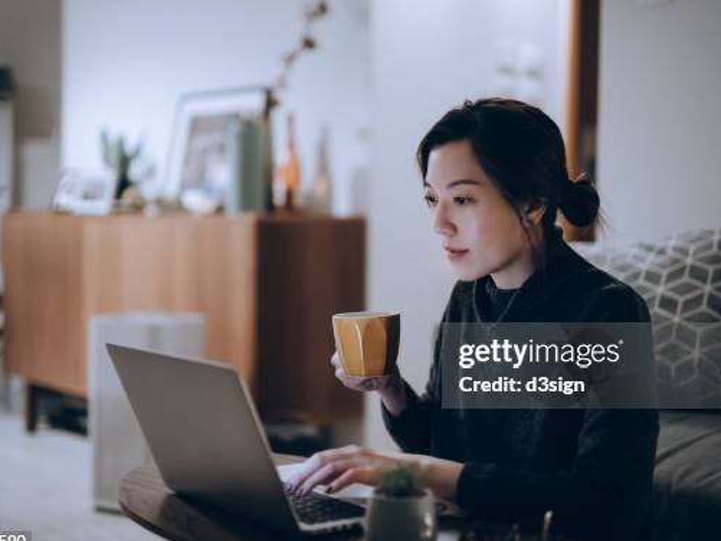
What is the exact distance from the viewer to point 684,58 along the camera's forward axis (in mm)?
2426

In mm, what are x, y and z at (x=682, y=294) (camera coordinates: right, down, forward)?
(661, 49, 2014)

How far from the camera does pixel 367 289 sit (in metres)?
3.18

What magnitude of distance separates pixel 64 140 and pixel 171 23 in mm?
1016

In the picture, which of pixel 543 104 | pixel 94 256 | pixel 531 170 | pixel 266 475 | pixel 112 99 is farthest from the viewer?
pixel 112 99

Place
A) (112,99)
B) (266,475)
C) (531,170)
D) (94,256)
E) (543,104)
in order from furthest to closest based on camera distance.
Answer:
(112,99)
(94,256)
(543,104)
(531,170)
(266,475)

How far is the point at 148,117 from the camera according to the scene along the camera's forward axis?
4.21 m

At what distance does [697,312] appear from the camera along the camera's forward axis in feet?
6.52

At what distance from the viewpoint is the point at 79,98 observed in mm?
4622

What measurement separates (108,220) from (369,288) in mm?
1050

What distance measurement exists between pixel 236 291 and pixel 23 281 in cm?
140

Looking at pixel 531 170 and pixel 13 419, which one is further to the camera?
pixel 13 419

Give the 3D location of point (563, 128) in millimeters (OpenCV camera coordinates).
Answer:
(596, -416, 2886)

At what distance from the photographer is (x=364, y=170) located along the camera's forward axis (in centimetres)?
328

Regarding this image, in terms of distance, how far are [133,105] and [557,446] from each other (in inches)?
140

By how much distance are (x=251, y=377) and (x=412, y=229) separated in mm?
683

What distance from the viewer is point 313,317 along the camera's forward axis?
123 inches

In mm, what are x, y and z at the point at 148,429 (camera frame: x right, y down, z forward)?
(-230, 173, 1069)

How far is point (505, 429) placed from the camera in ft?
3.76

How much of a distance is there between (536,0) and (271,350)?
133 centimetres

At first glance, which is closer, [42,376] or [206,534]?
[206,534]

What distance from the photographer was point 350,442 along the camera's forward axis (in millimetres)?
3320

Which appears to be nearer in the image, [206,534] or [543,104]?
[206,534]
